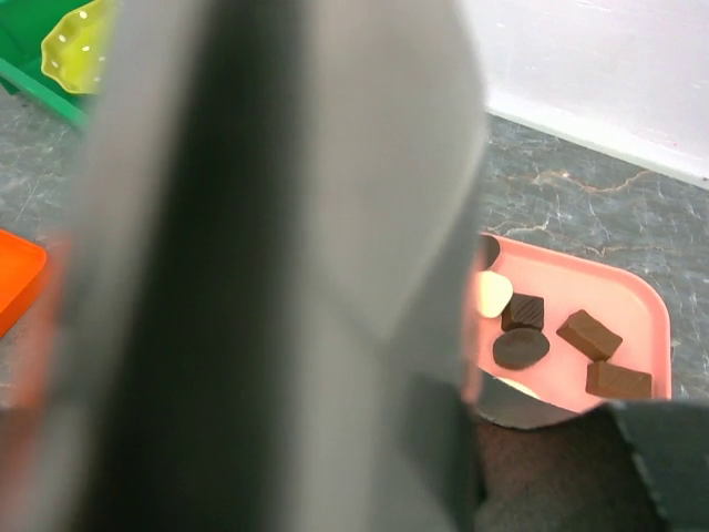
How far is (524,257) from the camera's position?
0.332 metres

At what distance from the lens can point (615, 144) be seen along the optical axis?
15.81 inches

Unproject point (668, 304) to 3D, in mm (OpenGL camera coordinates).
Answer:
(233, -27, -316)

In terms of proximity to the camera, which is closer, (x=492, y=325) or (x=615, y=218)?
(x=492, y=325)

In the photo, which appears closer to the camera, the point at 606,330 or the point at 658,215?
the point at 606,330

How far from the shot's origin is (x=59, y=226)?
0.363 m

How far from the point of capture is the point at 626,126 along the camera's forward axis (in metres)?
0.392

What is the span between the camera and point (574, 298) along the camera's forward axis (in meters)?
0.315

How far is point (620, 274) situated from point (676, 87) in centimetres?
16.7

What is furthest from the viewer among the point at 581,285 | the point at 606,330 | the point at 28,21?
the point at 28,21

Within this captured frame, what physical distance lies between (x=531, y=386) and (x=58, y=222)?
396 millimetres

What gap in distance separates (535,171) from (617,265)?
107 mm

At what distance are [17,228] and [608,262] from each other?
0.486m

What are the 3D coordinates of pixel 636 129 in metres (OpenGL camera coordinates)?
(0.257, 0.125, -0.389)

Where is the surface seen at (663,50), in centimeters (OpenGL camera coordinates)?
(24.1, 16.8, -33.3)

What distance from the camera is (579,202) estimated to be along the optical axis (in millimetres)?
365

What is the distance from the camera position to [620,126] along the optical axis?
395mm

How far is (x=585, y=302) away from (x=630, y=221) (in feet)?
0.318

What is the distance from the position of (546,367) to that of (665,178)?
0.730 feet

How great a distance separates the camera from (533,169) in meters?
0.386

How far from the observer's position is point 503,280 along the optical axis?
304 millimetres

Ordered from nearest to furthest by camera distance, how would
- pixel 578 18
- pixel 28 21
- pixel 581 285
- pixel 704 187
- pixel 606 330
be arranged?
pixel 606 330 → pixel 581 285 → pixel 578 18 → pixel 704 187 → pixel 28 21

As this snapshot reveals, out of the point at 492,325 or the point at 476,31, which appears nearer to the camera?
the point at 492,325
